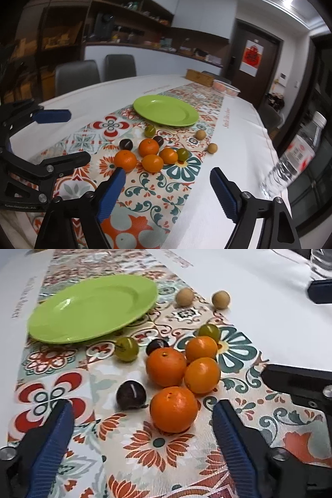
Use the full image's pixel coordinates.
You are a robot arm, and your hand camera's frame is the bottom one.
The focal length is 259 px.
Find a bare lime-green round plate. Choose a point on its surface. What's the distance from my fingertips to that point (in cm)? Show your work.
Where the fingertips would meet: pixel (142, 404), depth: about 13.1 cm
Bare lime-green round plate: pixel (93, 307), depth: about 43.2 cm
Forward = object depth - fingertip depth = 43.2 - 13.1 = 30.1 cm
Right of the fingertips: about -8.3 cm
Down from the fingertips: about -8.5 cm
Straight-line distance = sqrt(forward^2 + right^2 + down^2) = sqrt(30.1^2 + (-8.3)^2 + (-8.5)^2) = 32.4 cm
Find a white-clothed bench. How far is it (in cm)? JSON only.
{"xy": [251, 269], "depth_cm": 46.4}
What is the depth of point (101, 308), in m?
0.423
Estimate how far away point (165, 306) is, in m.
0.396
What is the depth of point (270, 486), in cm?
6.3
